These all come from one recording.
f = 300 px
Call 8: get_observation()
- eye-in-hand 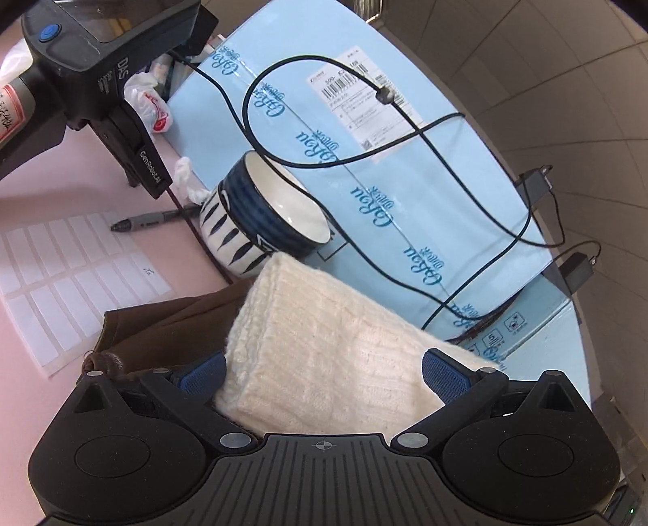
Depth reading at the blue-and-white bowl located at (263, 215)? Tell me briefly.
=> 9.2 inches.
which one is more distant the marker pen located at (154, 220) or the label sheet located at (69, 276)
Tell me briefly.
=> Looks like the marker pen.
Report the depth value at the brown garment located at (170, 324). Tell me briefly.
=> About 6.0 inches.
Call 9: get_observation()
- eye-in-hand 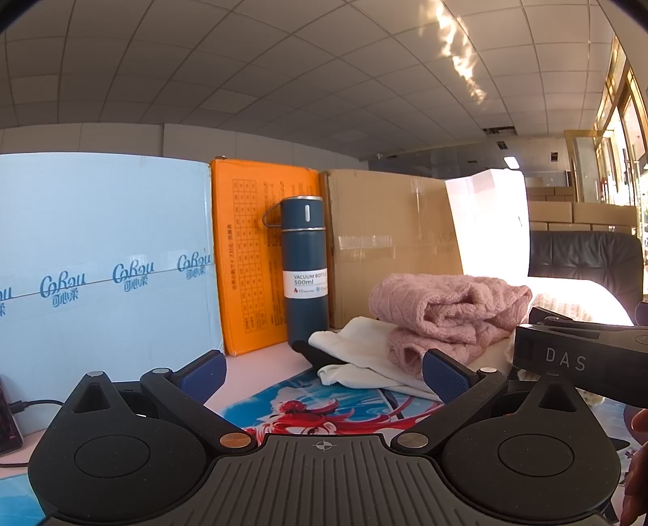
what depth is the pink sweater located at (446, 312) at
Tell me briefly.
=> Roughly 11.1 inches from the viewpoint.
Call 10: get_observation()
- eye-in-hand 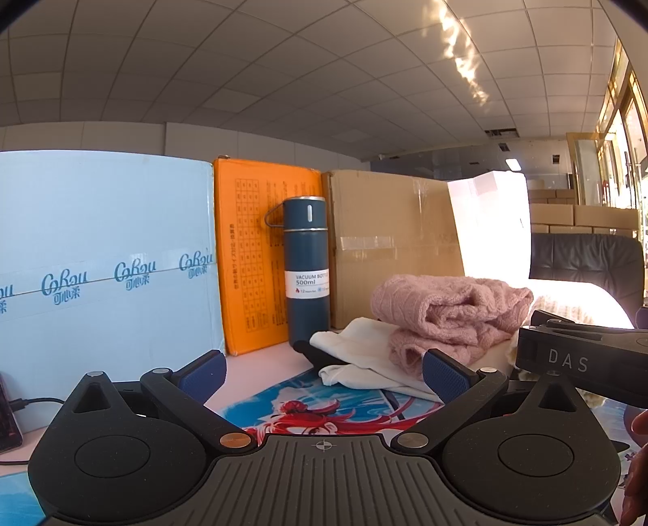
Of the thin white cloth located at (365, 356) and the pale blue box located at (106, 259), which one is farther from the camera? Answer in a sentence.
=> I'd go with the thin white cloth.
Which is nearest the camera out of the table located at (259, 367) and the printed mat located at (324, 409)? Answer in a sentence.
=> The printed mat is nearer.
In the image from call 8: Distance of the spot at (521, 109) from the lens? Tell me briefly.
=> Roughly 87.0 inches.
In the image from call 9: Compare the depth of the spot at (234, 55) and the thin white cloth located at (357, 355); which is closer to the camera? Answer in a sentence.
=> The thin white cloth located at (357, 355) is the nearer one.
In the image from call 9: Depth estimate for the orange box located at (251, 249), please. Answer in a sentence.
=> I'd estimate 17.3 inches.
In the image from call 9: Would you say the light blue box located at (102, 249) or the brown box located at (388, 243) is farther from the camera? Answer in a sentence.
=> I think the brown box.
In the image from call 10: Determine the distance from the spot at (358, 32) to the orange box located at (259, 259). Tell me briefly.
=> roughly 101.0 inches
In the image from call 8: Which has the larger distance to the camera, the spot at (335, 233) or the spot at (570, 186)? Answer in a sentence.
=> The spot at (570, 186), it's more distant.
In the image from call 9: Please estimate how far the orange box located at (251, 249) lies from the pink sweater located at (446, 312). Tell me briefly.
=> Straight line: 11.4 inches.
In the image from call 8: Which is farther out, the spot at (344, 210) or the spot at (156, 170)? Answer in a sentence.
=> The spot at (344, 210) is further away.
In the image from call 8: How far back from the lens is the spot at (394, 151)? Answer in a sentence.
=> That's 11.8 inches.
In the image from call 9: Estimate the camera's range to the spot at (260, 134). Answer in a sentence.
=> That's 169.2 inches.
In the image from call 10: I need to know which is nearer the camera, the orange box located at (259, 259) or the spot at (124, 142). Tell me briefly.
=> The orange box located at (259, 259), it seems.
